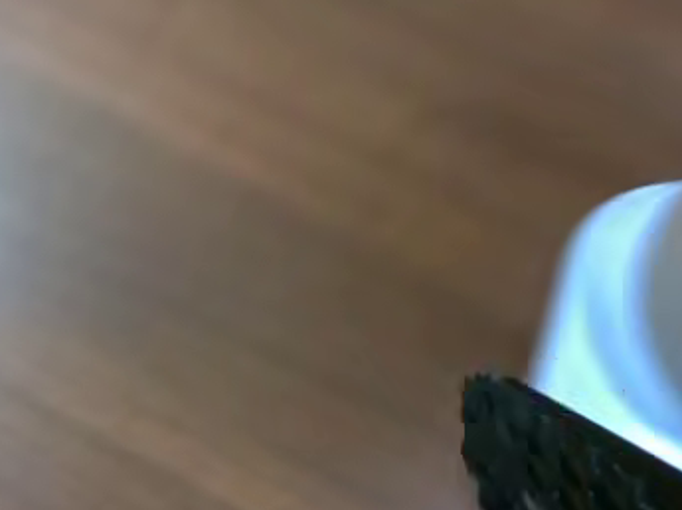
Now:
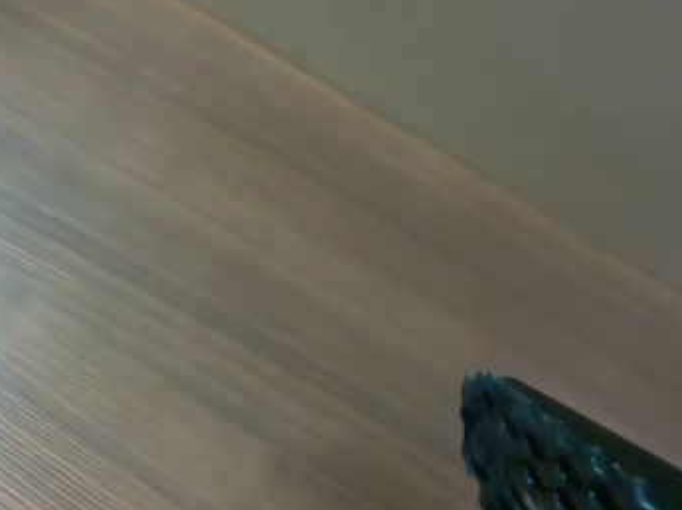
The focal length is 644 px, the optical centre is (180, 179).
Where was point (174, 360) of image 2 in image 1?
[316, 37]
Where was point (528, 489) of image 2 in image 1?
on the gripper
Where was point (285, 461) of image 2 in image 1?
[424, 112]
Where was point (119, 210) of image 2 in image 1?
out of view
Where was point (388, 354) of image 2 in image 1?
[512, 21]
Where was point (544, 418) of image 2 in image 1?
on the gripper
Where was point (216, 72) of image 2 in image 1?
out of view
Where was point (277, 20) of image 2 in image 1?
out of view
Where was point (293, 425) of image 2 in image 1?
[428, 84]
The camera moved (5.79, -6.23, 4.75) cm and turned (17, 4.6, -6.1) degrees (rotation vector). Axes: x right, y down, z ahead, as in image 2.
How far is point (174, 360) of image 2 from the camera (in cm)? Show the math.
In image 1: (316, 37)
Lens distortion: small
Without the rotation = (316, 37) rotated by (-17, -4.6, 6.1) degrees = (264, 243)
Parallax in y = 243 − 360 = -117 px
Pixels from centre = 243 − 179 = 64 px
Depth = (focal length × move down − pixels from centre × move ahead) / parallax = (644 × (-6.23) − 64 × 4.75) / (-117) = (-4012.12 − 304) / (-117) = -4316.12 / (-117) = 36.9 cm
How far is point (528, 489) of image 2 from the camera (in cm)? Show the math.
In image 1: it moves with the camera, so can't triangulate
Estimated depth ≈ 8.5 cm
